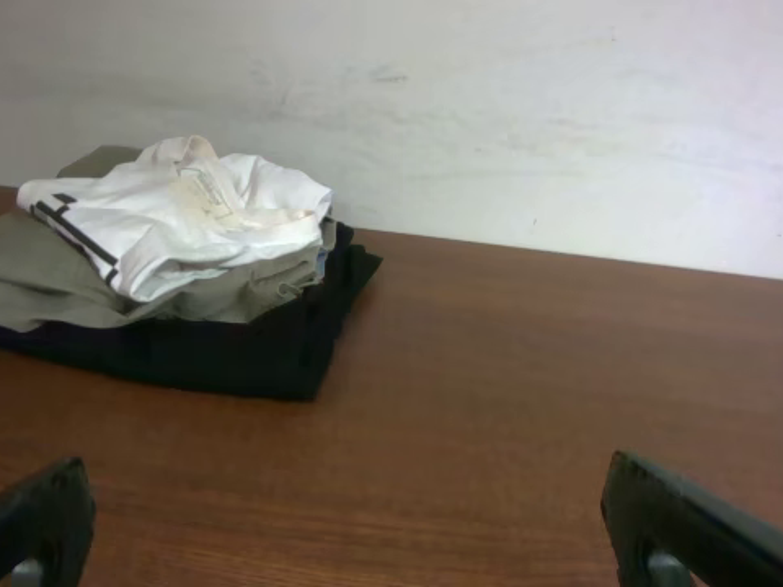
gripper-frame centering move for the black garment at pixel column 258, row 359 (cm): left: 6.2; down: 12.2
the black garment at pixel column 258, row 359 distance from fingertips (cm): 26.6
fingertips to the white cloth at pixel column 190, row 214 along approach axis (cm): 35.0
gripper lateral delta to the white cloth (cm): left: 13.4
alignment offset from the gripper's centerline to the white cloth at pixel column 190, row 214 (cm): left: 13.4; down: 6.0
